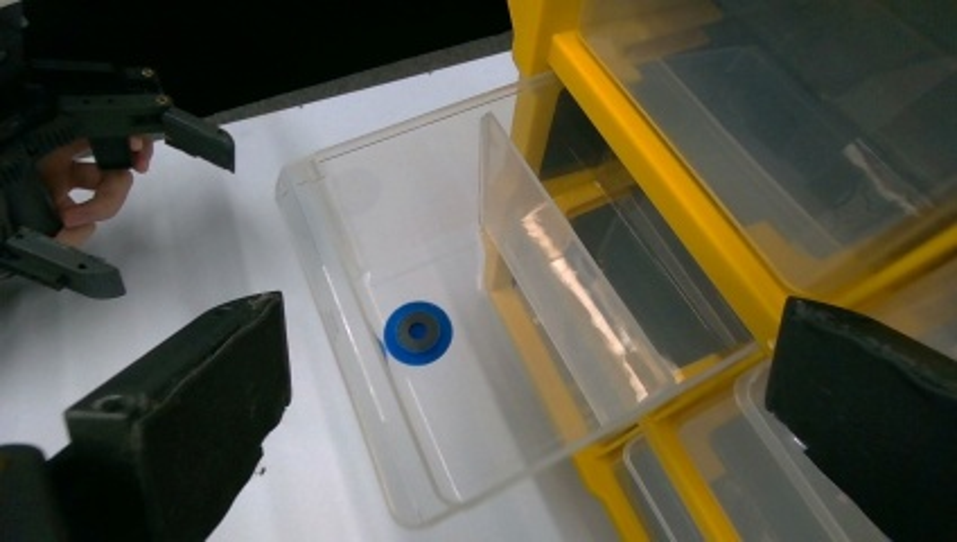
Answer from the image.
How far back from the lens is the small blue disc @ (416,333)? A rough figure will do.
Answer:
About 21 cm from the camera.
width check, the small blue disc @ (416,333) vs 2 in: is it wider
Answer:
no
